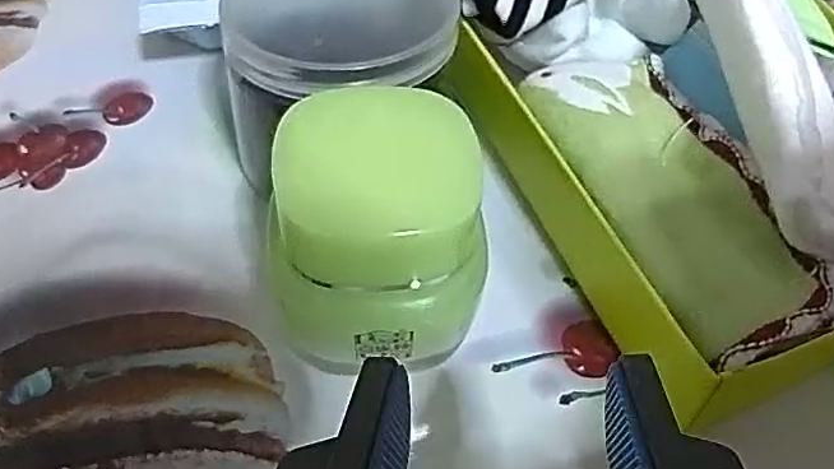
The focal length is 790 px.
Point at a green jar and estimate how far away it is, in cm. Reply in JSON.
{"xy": [379, 251], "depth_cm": 16.2}
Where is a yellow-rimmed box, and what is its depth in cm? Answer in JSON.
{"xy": [599, 263], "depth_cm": 21.1}
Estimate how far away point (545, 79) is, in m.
0.237
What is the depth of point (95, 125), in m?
0.252
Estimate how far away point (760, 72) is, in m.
0.201
